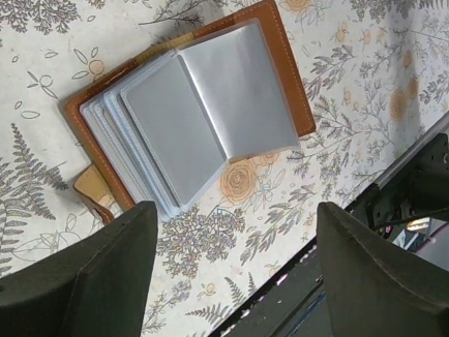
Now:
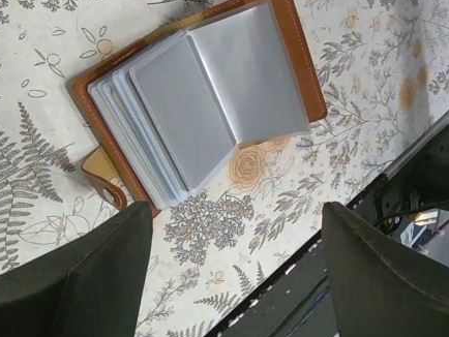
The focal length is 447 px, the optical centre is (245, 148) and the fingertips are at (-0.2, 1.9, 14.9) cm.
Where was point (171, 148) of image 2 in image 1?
[162, 165]
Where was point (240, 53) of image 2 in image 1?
[230, 71]
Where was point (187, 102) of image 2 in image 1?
[178, 120]
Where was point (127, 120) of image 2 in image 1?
[119, 139]
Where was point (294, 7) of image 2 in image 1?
[282, 26]
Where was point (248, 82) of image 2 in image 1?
[238, 99]
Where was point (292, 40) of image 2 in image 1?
[280, 58]
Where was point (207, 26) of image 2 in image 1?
[197, 45]
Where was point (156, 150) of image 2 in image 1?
[147, 168]
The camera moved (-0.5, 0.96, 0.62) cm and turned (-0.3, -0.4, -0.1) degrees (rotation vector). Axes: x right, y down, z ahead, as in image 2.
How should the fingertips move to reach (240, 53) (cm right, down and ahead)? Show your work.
In image 1: (230, 71)
Lens distortion: small
Corrected for the turn = (230, 71) rotated by (0.3, 0.4, 0.1) degrees = (233, 69)
Parallax in y = 69 - 53 = 16 px
Pixels from centre = 69 - 148 = -79 px
Depth = (focal length * move down - pixels from centre * move ahead) / parallax = (447 * 0.96 - (-79) * 0.62) / 16 = (429.12 - (-48.98)) / 16 = 478.1 / 16 = 29.9 cm
Right of the camera = (x - centre x) * depth / focal length = (240 - 245) * 29.9 / 447 = -0.3 cm
Down from the camera = (y - centre y) * depth / focal length = (53 - 148) * 29.9 / 447 = -6.4 cm
Offset = (right, down, depth) - fingertips = (-0.3, -6.4, 29.9) - (-0.2, 1.9, 14.9) = (-0.1, -8.3, 15.0) cm
Between the fingers? no
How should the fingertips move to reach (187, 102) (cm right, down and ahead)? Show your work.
In image 1: (178, 120)
Lens distortion: small
Corrected for the turn = (178, 120) rotated by (0.3, 0.4, 0.1) degrees = (181, 118)
Parallax in y = 118 - 102 = 16 px
Pixels from centre = 118 - 148 = -30 px
Depth = (focal length * move down - pixels from centre * move ahead) / parallax = (447 * 0.96 - (-30) * 0.62) / 16 = (429.12 - (-18.6)) / 16 = 447.72 / 16 = 28.0 cm
Right of the camera = (x - centre x) * depth / focal length = (187 - 245) * 28.0 / 447 = -3.6 cm
Down from the camera = (y - centre y) * depth / focal length = (102 - 148) * 28.0 / 447 = -2.9 cm
Offset = (right, down, depth) - fingertips = (-3.6, -2.9, 28.0) - (-0.2, 1.9, 14.9) = (-3.4, -4.8, 13.1) cm
Between the fingers? no
